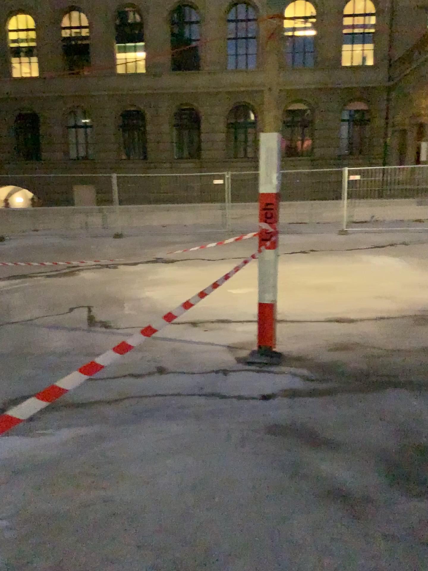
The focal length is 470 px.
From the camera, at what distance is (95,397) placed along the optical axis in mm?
3645

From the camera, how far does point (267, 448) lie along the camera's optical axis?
288 centimetres

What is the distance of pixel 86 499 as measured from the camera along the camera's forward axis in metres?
2.47

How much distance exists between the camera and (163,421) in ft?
10.7

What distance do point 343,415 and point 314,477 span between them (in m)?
0.77

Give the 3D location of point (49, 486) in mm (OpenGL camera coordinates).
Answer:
(-903, -1138, -2605)

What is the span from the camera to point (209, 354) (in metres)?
4.45

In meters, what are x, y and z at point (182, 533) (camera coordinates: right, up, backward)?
(-0.14, -1.18, -2.20)

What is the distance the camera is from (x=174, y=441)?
118 inches

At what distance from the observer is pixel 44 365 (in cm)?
436

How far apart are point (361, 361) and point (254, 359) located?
95 centimetres

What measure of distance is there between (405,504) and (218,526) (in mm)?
929

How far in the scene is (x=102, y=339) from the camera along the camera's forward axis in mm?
4898

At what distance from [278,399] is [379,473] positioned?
3.47ft

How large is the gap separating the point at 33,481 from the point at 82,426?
0.61 m

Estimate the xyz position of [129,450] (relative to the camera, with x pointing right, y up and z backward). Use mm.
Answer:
(-517, -1056, -2920)

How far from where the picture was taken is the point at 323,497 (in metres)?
2.41
